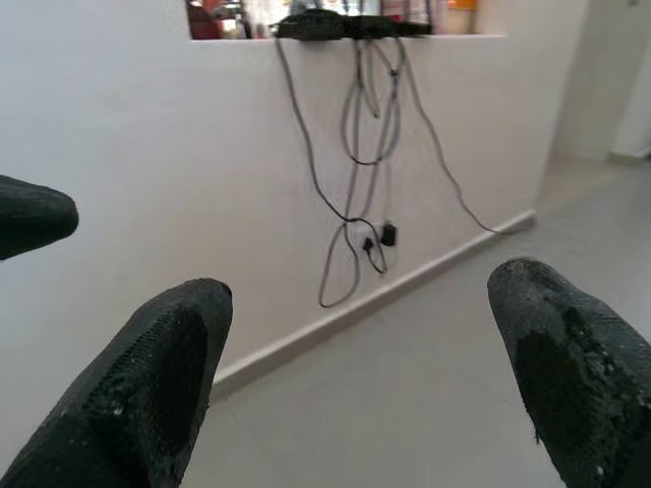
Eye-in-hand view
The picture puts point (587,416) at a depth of 6.5 cm.
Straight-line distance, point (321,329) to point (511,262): 102.6 cm.
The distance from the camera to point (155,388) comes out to 6.6 cm.
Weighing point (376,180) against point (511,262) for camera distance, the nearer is point (511,262).
